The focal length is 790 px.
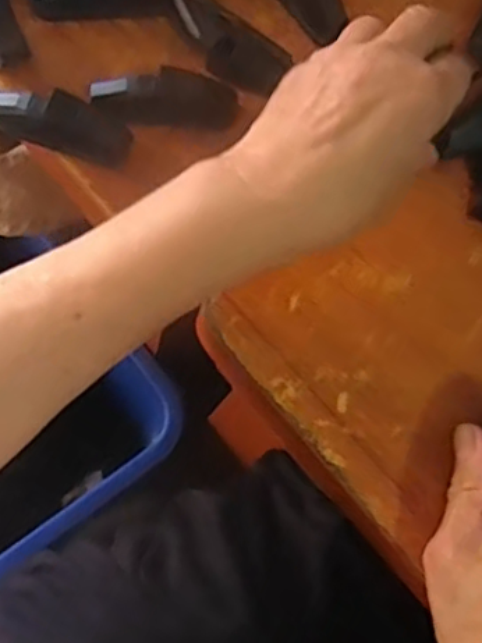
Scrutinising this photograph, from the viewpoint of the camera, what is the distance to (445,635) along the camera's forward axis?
0.335 meters

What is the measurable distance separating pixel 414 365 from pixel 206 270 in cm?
12.6

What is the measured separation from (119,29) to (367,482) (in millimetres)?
266

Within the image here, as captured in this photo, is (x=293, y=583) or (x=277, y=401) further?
(x=293, y=583)

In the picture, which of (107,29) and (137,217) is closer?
(137,217)

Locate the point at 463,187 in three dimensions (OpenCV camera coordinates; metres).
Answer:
(0.114, -0.069, 0.420)

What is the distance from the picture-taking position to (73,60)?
40.2 cm

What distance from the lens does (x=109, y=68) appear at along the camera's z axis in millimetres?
407

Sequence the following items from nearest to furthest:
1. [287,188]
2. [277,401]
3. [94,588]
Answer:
[287,188] → [277,401] → [94,588]

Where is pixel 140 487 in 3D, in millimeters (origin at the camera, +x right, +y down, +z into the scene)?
(-84, 138, 646)

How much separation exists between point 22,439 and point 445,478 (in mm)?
193

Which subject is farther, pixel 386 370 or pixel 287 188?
pixel 386 370

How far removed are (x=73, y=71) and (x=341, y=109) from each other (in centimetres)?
15.0

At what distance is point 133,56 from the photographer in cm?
41.5

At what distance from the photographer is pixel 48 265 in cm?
32.1

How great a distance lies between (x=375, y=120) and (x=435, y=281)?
0.105 m

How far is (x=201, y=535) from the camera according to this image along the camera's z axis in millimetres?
439

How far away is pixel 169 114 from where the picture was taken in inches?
15.84

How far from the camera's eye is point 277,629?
41.0 centimetres

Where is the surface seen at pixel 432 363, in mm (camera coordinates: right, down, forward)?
(92, 21, 389)

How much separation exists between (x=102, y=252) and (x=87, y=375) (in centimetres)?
5.2

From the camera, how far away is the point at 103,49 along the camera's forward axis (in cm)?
41.1

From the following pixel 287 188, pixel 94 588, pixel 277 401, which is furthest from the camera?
pixel 94 588
